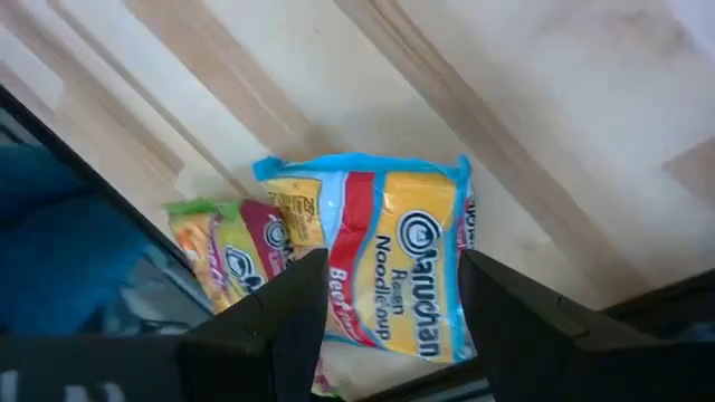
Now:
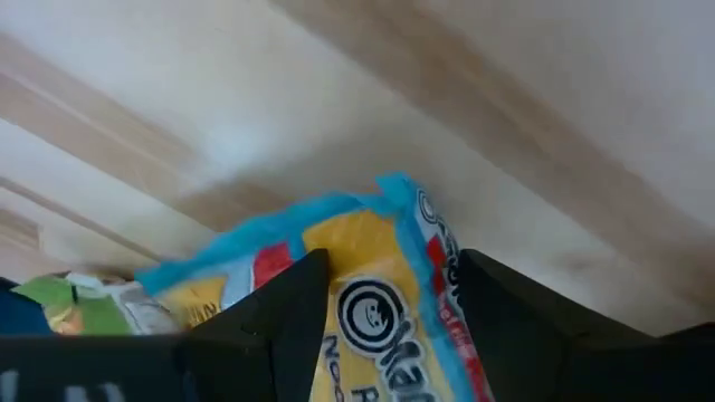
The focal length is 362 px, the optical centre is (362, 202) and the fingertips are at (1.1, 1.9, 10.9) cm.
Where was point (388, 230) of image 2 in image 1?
[450, 189]
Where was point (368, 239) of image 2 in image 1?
[434, 190]
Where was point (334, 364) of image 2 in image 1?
[381, 253]
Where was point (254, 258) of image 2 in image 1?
[346, 176]
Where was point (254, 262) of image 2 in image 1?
[345, 180]
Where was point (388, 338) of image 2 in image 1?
[425, 248]
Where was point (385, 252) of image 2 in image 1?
[442, 201]
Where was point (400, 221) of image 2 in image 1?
[459, 186]
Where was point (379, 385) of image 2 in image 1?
[409, 270]
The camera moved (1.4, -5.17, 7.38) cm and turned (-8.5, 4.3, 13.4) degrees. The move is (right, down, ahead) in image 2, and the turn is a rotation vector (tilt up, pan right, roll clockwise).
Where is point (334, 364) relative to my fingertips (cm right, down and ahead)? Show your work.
In image 1: (381, 253)
Lens distortion: small
Without the rotation = (381, 253) rotated by (8.5, -4.3, -13.4) degrees = (359, 197)
Disparity in y = 197 - 364 = -167 px
Pixels from centre = 197 - 202 = -5 px
Depth = (focal length × move down - pixels from centre × move ahead) / disparity = (362 × (-5.17) - (-5) × 7.38) / (-167) = (-1871.54 - (-36.9)) / (-167) = -1834.64 / (-167) = 11.0 cm
Right of the camera = (x - centre x) × depth / focal length = (334 - 362) × 11.0 / 362 = -0.9 cm
Down from the camera = (y - centre y) × depth / focal length = (364 - 202) × 11.0 / 362 = 4.9 cm
From the fingertips = (right, down, depth) - fingertips = (-0.9, 4.9, 11.0) - (1.1, 1.9, 10.9) = (-2.0, 3.0, 0.1) cm
Would the fingertips close on that exact spot? no
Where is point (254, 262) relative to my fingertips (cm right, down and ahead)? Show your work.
In image 1: (345, 180)
Lens distortion: small
Without the rotation = (345, 180) rotated by (8.5, -4.3, -13.4) degrees = (306, 133)
Disparity in y = 133 - 262 = -129 px
Pixels from centre = 133 - 202 = -69 px
Depth = (focal length × move down - pixels from centre × move ahead) / disparity = (362 × (-5.17) - (-69) × 7.38) / (-129) = (-1871.54 - (-509.22)) / (-129) = -1362.32 / (-129) = 10.6 cm
Right of the camera = (x - centre x) × depth / focal length = (254 - 362) × 10.6 / 362 = -3.2 cm
Down from the camera = (y - centre y) × depth / focal length = (262 - 202) × 10.6 / 362 = 1.8 cm
From the fingertips = (right, down, depth) - fingertips = (-3.2, 1.8, 10.6) - (1.1, 1.9, 10.9) = (-4.3, -0.1, -0.3) cm
Would the fingertips close on that exact spot? maybe
